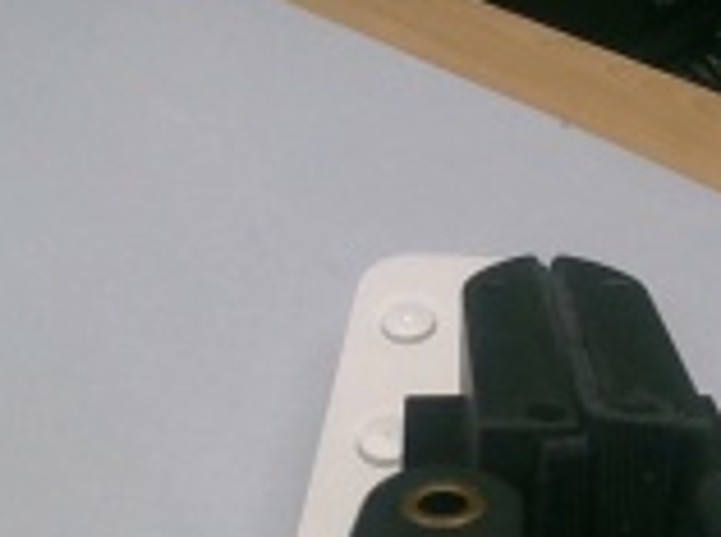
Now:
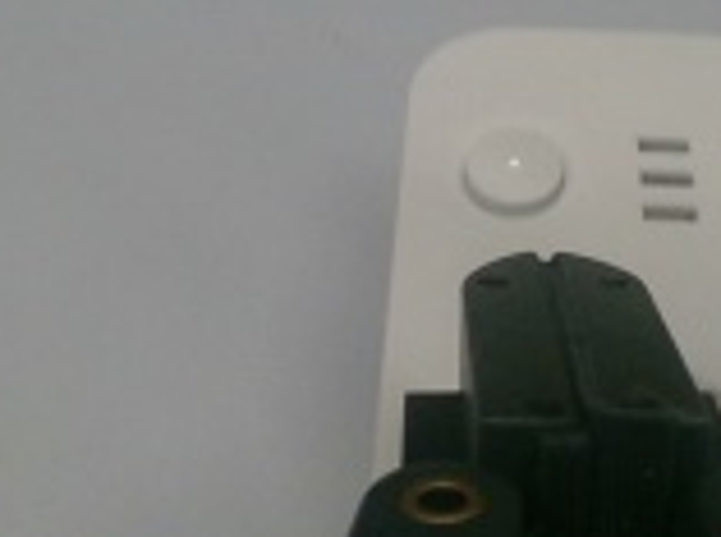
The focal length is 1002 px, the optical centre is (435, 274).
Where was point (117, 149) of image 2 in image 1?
[188, 319]
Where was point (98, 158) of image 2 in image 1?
[177, 324]
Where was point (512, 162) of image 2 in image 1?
[406, 319]
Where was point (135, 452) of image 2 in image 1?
[187, 474]
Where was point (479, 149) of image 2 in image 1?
[390, 312]
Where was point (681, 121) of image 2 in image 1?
hidden
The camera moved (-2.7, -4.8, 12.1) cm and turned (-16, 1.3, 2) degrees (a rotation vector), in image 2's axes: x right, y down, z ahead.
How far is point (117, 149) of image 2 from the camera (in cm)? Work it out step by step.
Same point in image 1: (188, 319)
Lens distortion: small
With the camera's turn undone = (188, 319) rotated by (16, -1.3, -2) degrees = (154, 44)
Shift in y = 44 - 149 = -105 px
Pixels from centre = 44 - 274 = -230 px
Depth = (focal length * move down - pixels from centre * move ahead) / shift = (1002 * (-4.8) - (-230) * 12.1) / (-105) = (-4809.6 - (-2783)) / (-105) = -2026.6 / (-105) = 19.3 cm
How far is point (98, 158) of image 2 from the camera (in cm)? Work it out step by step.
Same point in image 1: (177, 324)
Lens distortion: small
With the camera's turn undone = (177, 324) rotated by (16, -1.3, -2) degrees = (143, 49)
Shift in y = 49 - 158 = -109 px
Pixels from centre = 49 - 274 = -225 px
Depth = (focal length * move down - pixels from centre * move ahead) / shift = (1002 * (-4.8) - (-225) * 12.1) / (-109) = (-4809.6 - (-2722.5)) / (-109) = -2087.1 / (-109) = 19.1 cm
